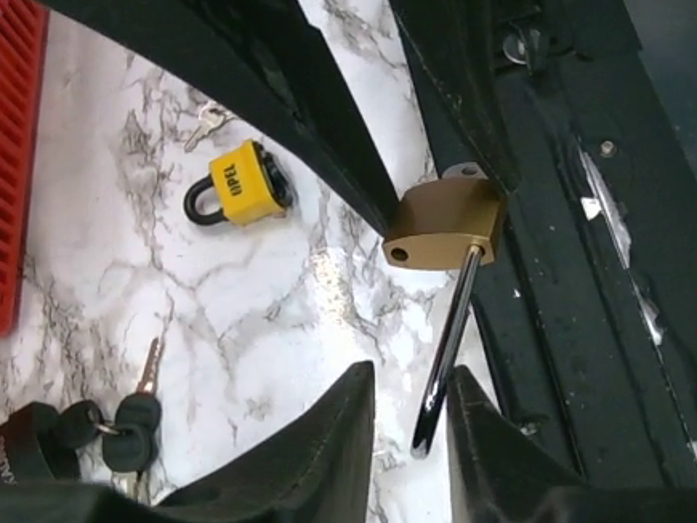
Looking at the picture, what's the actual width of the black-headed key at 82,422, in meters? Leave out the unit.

0.031

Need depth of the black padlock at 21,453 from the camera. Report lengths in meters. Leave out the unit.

0.354

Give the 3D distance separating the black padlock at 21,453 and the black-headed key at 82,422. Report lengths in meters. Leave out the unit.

0.034

